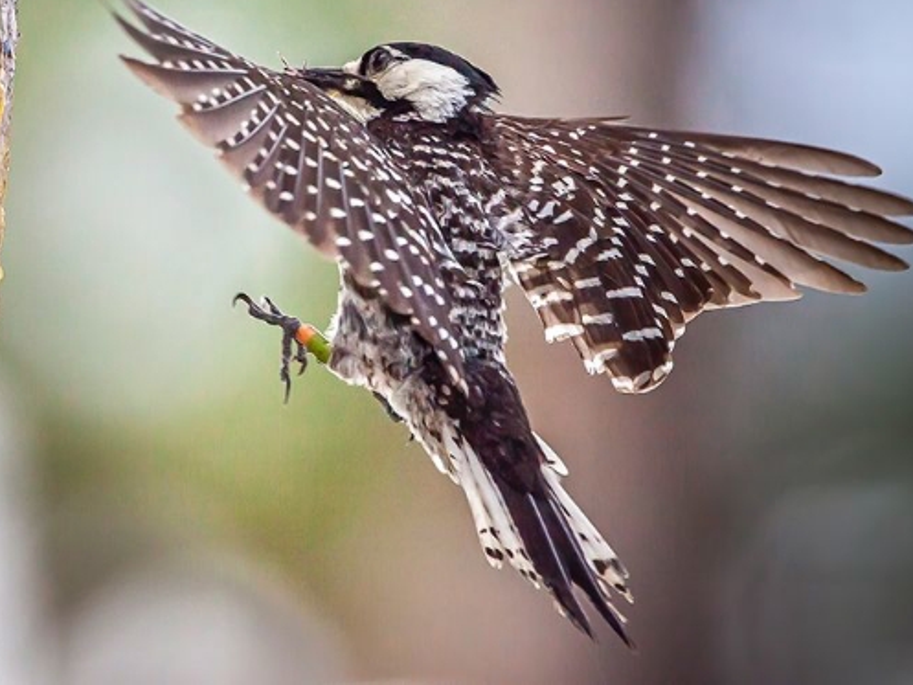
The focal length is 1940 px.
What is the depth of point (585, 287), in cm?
50.5
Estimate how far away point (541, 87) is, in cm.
53.5
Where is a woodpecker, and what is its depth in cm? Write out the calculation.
Position in the image: (493, 230)
Edges: (125, 61), (860, 289)
Apparent size = sqrt((860 - 125)**2 + (289 - 61)**2) = 770 px
Real size ~ 19.5 cm
Depth = focal length * real size / apparent size = 1940 * 19.5 / 770 = 49.1 cm
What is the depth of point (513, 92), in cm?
53.2
